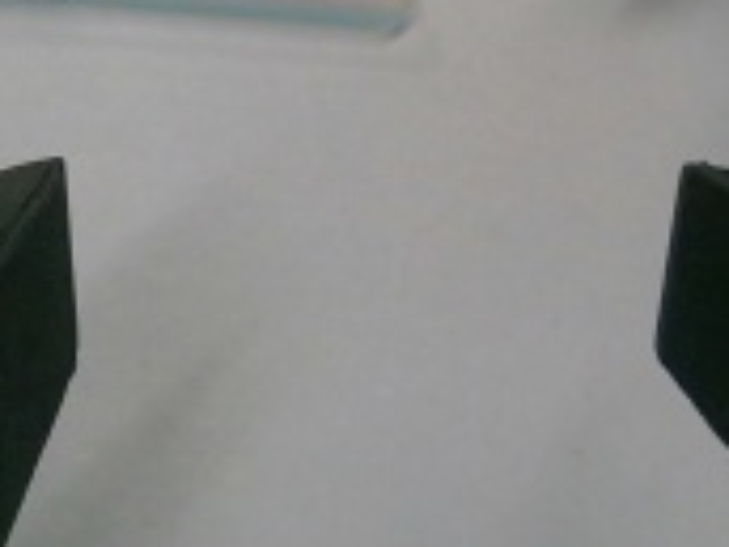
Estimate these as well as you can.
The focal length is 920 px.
**Question:** distance camera pixel <595, 421>
**Answer:** 204 millimeters

**Question:** How far does pixel <358, 447> sit from pixel <247, 36>?
**Answer:** 102 millimeters

**Question:** Tell me which of pixel <603, 175> and pixel <116, 48> is more distant from the lens.
**Answer:** Pixel <603, 175>

**Question:** What distance separates pixel <358, 447> from the camera?
**Answer:** 176 millimeters

**Question:** Roughly how far is pixel <116, 48> from pixel <595, 421> in the actual scene?
**Answer:** 132 millimeters

**Question:** Could you work out the distance between pixel <286, 536> and pixel <603, 175>?
**Answer:** 134 millimeters

